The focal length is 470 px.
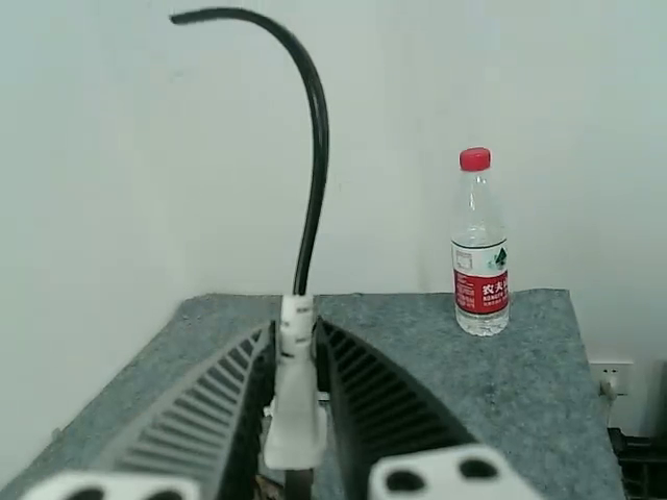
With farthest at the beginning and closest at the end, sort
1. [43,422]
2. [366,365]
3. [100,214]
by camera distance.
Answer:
[100,214]
[43,422]
[366,365]

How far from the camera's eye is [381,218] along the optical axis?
2.220 ft

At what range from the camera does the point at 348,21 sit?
0.566 meters

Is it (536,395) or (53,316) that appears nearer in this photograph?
(536,395)

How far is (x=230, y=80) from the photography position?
633 mm

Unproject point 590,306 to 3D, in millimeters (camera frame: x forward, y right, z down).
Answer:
(679, 373, 80)

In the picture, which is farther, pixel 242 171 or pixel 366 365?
pixel 242 171

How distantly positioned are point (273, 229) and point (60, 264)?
0.953 feet

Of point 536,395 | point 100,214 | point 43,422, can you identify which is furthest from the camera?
point 100,214

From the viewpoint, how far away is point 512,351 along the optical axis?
552 millimetres

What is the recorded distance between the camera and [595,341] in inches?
27.64

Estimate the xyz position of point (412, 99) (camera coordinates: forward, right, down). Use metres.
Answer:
(0.592, 0.102, -0.190)

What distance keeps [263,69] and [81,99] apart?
255mm

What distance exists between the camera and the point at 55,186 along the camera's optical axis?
0.605 meters

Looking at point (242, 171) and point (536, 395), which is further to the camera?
point (242, 171)

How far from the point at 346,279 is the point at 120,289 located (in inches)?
13.31

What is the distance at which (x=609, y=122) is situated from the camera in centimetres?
56.1

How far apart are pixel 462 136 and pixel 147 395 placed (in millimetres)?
525

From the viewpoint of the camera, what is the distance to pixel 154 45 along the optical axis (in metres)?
0.632

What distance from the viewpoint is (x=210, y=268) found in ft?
2.640

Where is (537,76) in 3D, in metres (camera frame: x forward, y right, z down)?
(0.552, 0.241, -0.204)

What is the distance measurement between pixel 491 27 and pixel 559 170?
7.67 inches

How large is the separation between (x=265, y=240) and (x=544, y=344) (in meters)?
0.422
